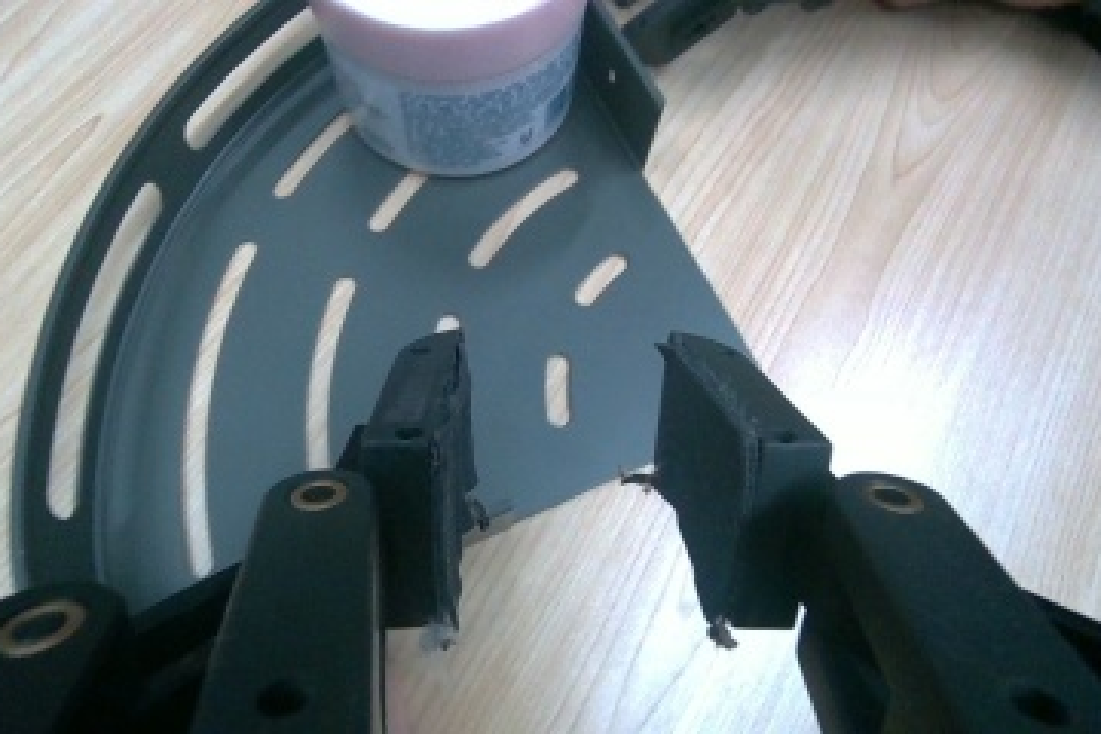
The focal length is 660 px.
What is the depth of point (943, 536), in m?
0.064
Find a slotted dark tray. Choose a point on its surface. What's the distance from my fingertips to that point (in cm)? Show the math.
Where the fingertips would meet: pixel (565, 405), depth: about 11.2 cm
Slotted dark tray: pixel (120, 542), depth: about 20.5 cm
Forward = object depth - fingertip depth = 20.5 - 11.2 = 9.3 cm
Right of the fingertips: about -12.9 cm
Down from the fingertips: about 4.8 cm
Total distance = sqrt(forward^2 + right^2 + down^2) = sqrt(9.3^2 + (-12.9)^2 + 4.8^2) = 16.6 cm
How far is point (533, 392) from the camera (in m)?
0.221
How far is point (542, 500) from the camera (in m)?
0.210
